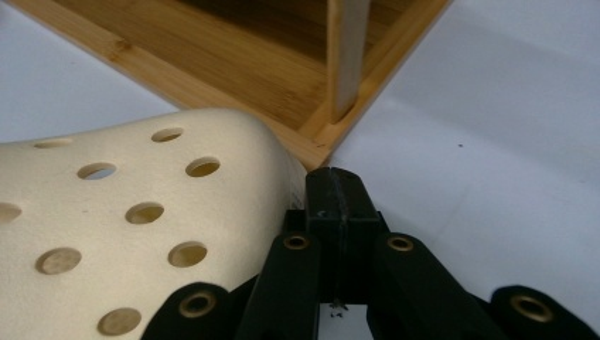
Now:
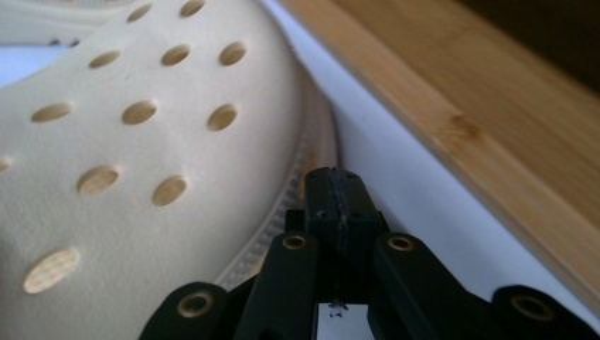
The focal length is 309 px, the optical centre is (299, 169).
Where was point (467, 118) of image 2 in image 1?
[127, 41]
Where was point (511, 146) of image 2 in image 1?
[155, 49]
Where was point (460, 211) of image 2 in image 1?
[125, 93]
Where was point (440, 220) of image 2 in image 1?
[112, 100]
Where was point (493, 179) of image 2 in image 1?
[136, 66]
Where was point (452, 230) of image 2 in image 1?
[119, 103]
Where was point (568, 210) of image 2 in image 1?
[175, 69]
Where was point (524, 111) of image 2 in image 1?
[166, 30]
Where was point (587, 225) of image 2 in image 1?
[184, 73]
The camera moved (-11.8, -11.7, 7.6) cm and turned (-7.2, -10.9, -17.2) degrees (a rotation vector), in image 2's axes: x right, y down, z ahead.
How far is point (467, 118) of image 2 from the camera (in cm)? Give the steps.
Same point in image 1: (127, 41)
Lens distortion: small
With the camera's turn undone = (127, 41) rotated by (7.2, 10.9, 17.2) degrees = (237, -33)
Parallax in x = 237 - 467 = -230 px
Pixels from centre = 237 - 299 = -62 px
Depth = (focal length * move right - pixels from centre * move ahead) / parallax = (309 * (-11.8) - (-62) * 7.6) / (-230) = (-3646.2 - (-471.2)) / (-230) = -3175 / (-230) = 13.8 cm
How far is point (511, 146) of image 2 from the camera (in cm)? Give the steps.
Same point in image 1: (155, 49)
Lens distortion: small
With the camera's turn undone = (155, 49) rotated by (7.2, 10.9, 17.2) degrees = (261, -19)
Parallax in x = 261 - 511 = -250 px
Pixels from centre = 261 - 299 = -38 px
Depth = (focal length * move right - pixels from centre * move ahead) / parallax = (309 * (-11.8) - (-38) * 7.6) / (-250) = (-3646.2 - (-288.8)) / (-250) = -3357.4 / (-250) = 13.4 cm
